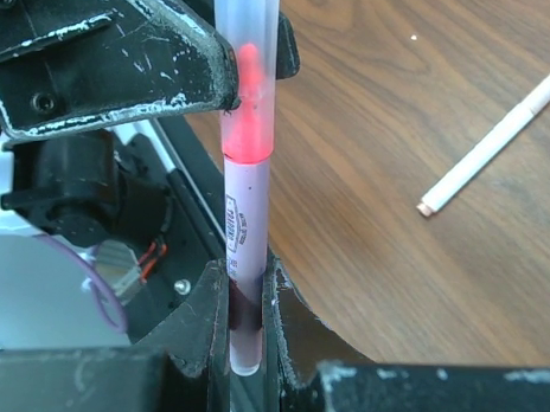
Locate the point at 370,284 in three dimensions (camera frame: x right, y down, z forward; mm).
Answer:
(67, 56, 335)

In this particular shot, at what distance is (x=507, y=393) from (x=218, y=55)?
0.08 meters

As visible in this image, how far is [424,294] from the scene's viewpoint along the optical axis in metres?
0.31

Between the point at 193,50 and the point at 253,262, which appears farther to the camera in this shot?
the point at 253,262

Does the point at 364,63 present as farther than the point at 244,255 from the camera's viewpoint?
Yes

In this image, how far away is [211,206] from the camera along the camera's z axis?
430mm

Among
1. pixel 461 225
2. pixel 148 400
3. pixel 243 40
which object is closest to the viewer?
pixel 148 400

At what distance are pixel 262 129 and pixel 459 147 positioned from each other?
10.30 inches

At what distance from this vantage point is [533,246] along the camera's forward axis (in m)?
0.29

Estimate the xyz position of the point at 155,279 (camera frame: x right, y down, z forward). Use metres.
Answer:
(-0.111, 0.069, 0.426)

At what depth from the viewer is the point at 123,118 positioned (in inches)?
4.48

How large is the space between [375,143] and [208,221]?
0.529 feet

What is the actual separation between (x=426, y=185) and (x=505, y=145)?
5.6 cm

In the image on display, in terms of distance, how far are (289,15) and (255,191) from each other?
1.229ft

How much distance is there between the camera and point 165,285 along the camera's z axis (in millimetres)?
419

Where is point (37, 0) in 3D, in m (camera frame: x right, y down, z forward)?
(-0.063, -0.055, 0.121)

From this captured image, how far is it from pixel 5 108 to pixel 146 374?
0.394ft

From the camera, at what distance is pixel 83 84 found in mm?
124

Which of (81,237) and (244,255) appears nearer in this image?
(244,255)

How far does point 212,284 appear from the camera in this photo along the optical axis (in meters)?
0.12

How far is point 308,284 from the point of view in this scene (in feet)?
1.18

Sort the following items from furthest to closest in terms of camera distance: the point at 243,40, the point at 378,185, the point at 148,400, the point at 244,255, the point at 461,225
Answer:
1. the point at 378,185
2. the point at 461,225
3. the point at 244,255
4. the point at 243,40
5. the point at 148,400

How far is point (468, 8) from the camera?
0.35 metres
